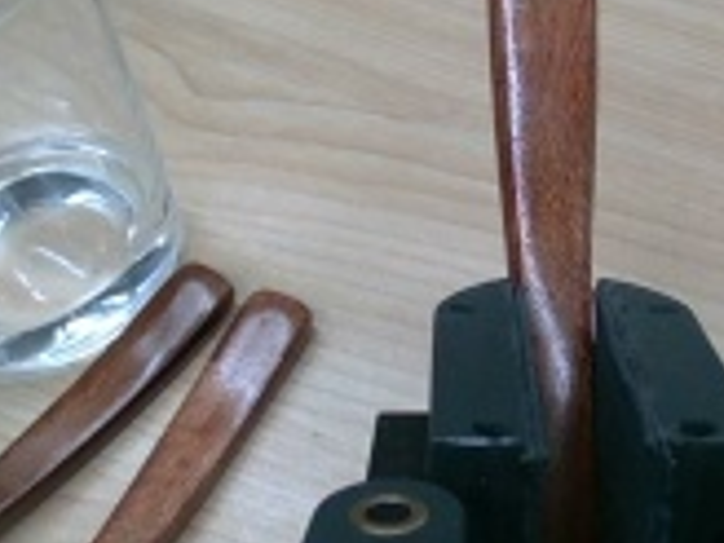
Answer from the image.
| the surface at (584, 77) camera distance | 0.10 m |
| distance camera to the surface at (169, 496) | 0.19 m |
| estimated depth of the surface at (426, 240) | 0.22 m |
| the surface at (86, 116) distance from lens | 0.18 m |
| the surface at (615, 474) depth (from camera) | 0.08 m |
